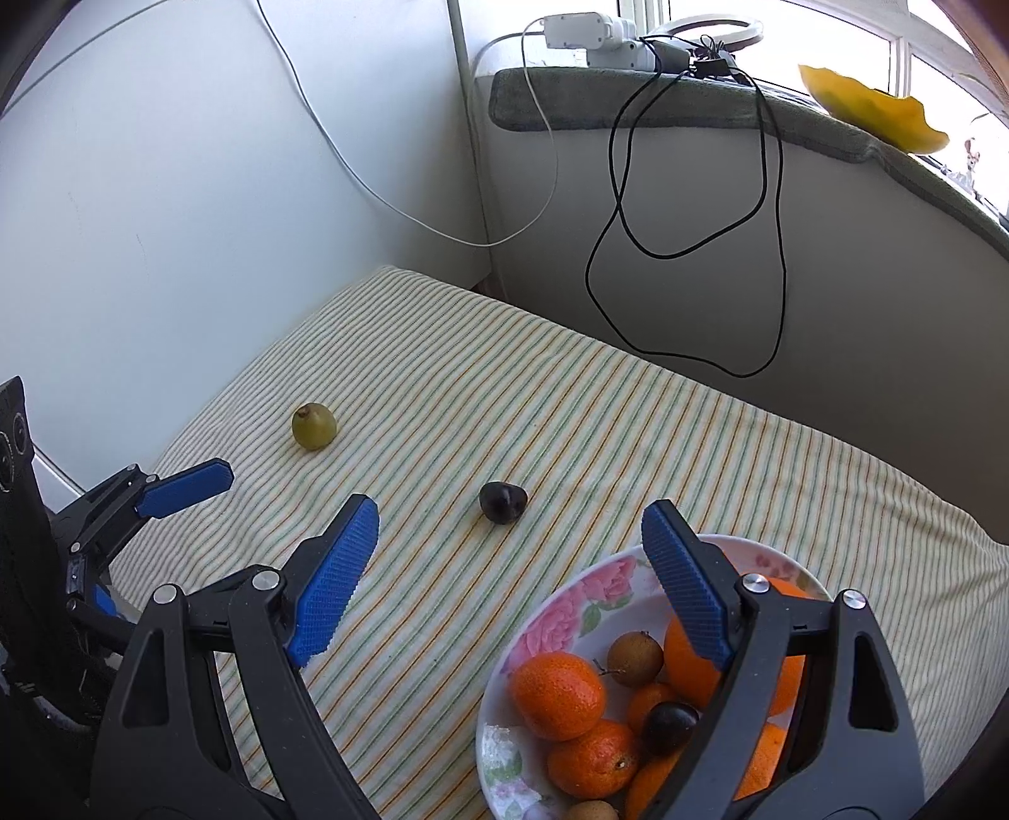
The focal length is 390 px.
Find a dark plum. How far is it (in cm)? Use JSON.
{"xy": [502, 500], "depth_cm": 19.8}
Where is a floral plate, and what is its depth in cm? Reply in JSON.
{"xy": [571, 606], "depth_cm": 15.0}
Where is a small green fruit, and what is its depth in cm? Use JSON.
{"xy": [314, 427], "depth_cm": 25.1}
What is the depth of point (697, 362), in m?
0.455
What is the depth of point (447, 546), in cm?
20.4
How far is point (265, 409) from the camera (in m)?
0.294
